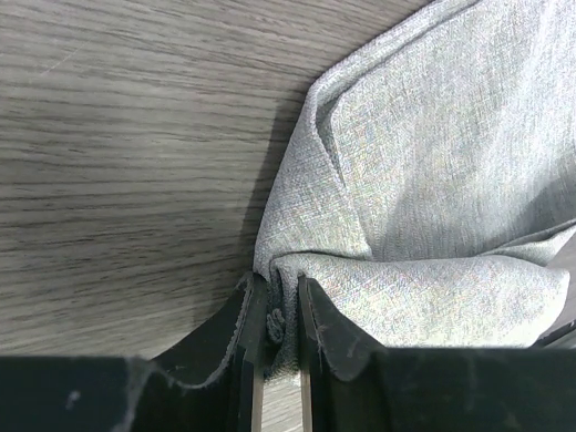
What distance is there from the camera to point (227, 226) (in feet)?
0.456

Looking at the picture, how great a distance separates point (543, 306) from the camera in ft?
0.774

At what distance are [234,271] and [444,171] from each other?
10.8 cm

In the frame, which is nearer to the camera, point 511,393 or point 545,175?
point 511,393

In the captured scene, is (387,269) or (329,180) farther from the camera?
(387,269)

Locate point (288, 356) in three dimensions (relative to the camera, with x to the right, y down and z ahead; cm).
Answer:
(0.0, 4.3, 13.2)

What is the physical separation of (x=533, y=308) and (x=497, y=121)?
0.103 m

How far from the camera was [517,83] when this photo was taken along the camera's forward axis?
0.206 m

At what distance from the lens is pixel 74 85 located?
10.1cm

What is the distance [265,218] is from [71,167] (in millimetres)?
60

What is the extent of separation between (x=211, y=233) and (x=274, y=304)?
0.030m

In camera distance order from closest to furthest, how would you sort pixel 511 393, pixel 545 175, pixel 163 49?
1. pixel 511 393
2. pixel 163 49
3. pixel 545 175

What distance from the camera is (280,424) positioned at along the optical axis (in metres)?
0.190

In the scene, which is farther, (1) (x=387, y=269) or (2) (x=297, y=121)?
(1) (x=387, y=269)

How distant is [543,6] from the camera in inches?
7.90

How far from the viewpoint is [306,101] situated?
14.0cm

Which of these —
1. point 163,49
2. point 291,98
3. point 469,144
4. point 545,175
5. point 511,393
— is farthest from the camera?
point 545,175

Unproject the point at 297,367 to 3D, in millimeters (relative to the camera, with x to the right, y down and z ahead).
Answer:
(3, 47, 134)

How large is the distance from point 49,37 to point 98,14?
0.012m

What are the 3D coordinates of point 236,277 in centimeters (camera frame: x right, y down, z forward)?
(-1.8, 2.1, 14.8)

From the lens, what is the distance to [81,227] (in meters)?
0.111

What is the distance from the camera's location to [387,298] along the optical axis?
16.5 cm

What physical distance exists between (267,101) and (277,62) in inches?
0.46
